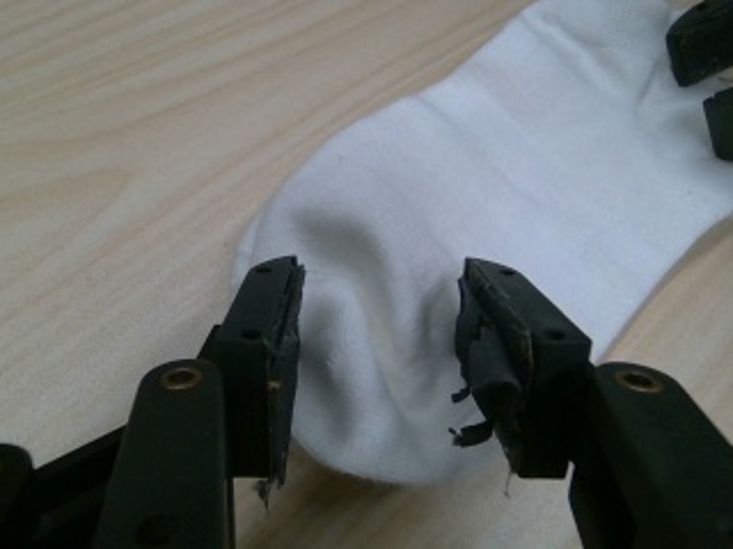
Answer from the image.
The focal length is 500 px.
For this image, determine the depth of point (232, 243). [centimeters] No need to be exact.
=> Point (232, 243) is at a depth of 12cm.
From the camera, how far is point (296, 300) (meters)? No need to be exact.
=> In this image, the depth of point (296, 300) is roughly 0.09m.
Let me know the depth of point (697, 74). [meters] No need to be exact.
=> Point (697, 74) sits 0.16m from the camera.
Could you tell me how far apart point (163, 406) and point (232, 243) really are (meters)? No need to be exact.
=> Between point (163, 406) and point (232, 243), the distance is 0.07m.
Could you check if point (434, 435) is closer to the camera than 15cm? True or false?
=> true
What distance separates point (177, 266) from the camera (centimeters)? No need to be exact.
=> From the viewpoint of this photo, point (177, 266) is 12cm away.
